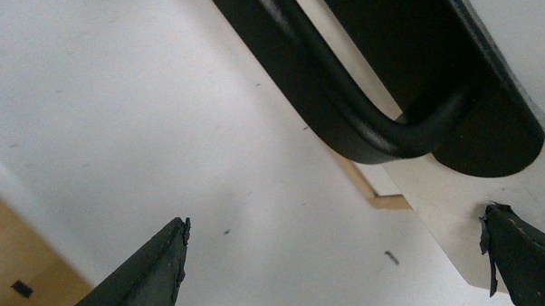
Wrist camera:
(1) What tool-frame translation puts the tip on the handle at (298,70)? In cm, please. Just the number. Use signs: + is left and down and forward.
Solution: [+0.6, -4.5, -0.7]
